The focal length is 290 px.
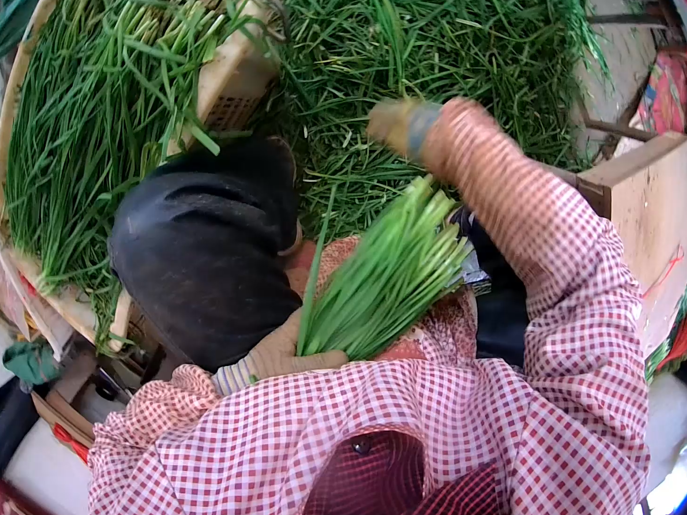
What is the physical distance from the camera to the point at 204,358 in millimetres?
255

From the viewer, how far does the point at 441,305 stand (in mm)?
410

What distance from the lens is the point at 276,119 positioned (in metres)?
0.55

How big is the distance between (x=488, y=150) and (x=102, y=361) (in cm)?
127.2

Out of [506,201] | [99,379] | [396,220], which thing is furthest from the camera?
[99,379]

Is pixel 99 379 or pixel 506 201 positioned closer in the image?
pixel 506 201

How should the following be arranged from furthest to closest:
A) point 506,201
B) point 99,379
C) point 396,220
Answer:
point 99,379, point 396,220, point 506,201

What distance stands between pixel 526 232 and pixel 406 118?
16.8 cm

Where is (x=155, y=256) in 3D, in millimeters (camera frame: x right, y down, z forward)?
(-142, 1, 186)

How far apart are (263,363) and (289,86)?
0.53 meters

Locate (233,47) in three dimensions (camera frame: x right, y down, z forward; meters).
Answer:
(-0.105, -0.206, 0.211)

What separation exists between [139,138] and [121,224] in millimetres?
178

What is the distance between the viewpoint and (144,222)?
0.587 ft

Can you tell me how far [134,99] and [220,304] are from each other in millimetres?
275

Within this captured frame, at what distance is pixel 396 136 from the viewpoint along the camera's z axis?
28.9 centimetres

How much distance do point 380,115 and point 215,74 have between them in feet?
0.62

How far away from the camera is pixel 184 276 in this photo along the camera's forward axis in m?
0.20

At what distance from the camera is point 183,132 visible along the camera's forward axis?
0.806 feet

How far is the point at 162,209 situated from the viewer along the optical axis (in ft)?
0.61

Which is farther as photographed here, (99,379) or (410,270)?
(99,379)

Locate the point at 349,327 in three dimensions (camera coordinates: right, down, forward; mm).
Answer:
(6, 68, 275)

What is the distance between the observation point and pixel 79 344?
2.344 ft
